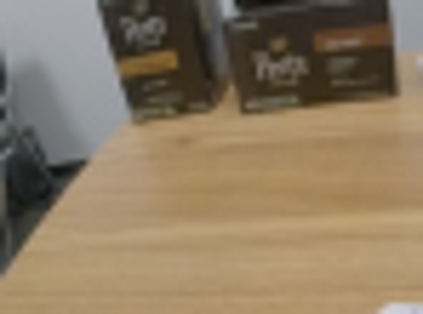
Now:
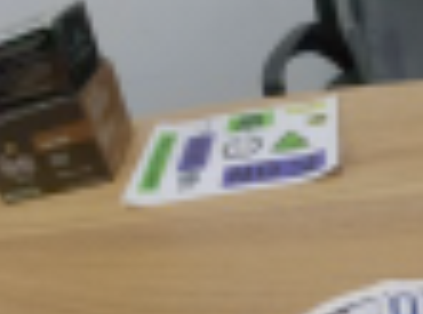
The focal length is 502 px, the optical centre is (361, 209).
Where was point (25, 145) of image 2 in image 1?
[301, 43]
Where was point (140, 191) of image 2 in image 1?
out of view
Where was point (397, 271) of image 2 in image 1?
out of view
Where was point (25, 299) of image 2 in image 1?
[340, 193]
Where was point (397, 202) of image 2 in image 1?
out of view
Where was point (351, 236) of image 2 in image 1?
out of view
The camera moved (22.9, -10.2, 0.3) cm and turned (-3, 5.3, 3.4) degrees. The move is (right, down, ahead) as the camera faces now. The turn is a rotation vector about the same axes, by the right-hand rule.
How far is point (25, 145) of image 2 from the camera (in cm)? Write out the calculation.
Same point in image 1: (301, 43)
Lens distortion: too large to triangulate
Estimated depth: about 41.0 cm
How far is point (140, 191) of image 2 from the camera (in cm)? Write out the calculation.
Same point in image 1: out of view, so can't triangulate
Estimated depth: about 43.2 cm
